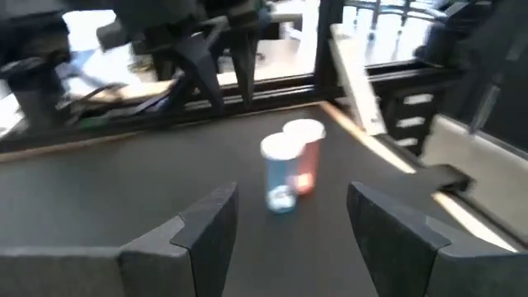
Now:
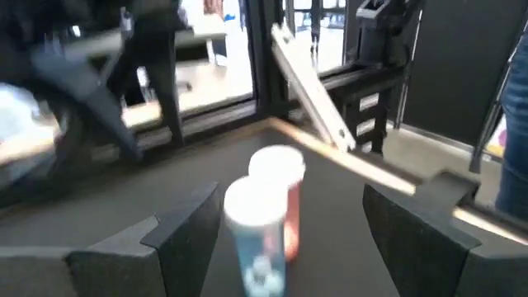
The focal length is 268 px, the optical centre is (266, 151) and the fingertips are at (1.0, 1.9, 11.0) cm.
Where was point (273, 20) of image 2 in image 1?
[335, 19]
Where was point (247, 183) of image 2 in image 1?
[280, 136]
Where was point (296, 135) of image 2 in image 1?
[336, 116]
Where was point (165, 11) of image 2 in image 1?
[249, 13]
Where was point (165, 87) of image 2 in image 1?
[243, 64]
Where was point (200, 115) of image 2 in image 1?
[268, 85]
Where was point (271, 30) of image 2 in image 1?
[330, 27]
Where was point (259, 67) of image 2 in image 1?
[318, 55]
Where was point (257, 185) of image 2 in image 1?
[286, 138]
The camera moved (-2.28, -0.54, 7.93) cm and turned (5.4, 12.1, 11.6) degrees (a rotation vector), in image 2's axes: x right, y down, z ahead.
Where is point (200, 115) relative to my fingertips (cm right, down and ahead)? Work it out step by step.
Match in image 1: (268, 85)
Lens distortion: small
Corrected for the turn = (268, 85) rotated by (-5.4, -12.1, -11.6) degrees = (200, 117)
Disparity in y = 117 - 115 = 2 px, too small to triangulate
Depth by eye: about 33.6 cm
Right of the camera = (x - centre x) * depth / focal length = (200 - 266) * 33.6 / 268 = -8.3 cm
Down from the camera = (y - centre y) * depth / focal length = (115 - 151) * 33.6 / 268 = -4.5 cm
Offset = (right, down, depth) - fingertips = (-8.3, -4.5, 33.6) - (1.0, 1.9, 11.0) = (-9.3, -6.4, 22.6) cm
Between the fingers? no
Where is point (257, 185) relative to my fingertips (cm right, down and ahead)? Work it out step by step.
Match in image 1: (286, 138)
Lens distortion: small
Corrected for the turn = (286, 138) rotated by (-5.4, -12.1, -11.6) degrees = (229, 165)
Disparity in x = 229 - 257 = -28 px
Pixels from centre = 229 - 266 = -37 px
Depth = (focal length * move right - pixels from centre * move ahead) / disparity = (268 * (-2.28) - (-37) * 7.93) / (-28) = (-611.04 - (-293.41)) / (-28) = -317.63 / (-28) = 11.3 cm
Right of the camera = (x - centre x) * depth / focal length = (257 - 266) * 11.3 / 268 = -0.4 cm
Down from the camera = (y - centre y) * depth / focal length = (185 - 151) * 11.3 / 268 = 1.4 cm
Offset = (right, down, depth) - fingertips = (-0.4, 1.4, 11.3) - (1.0, 1.9, 11.0) = (-1.4, -0.5, 0.3) cm
Between the fingers? maybe
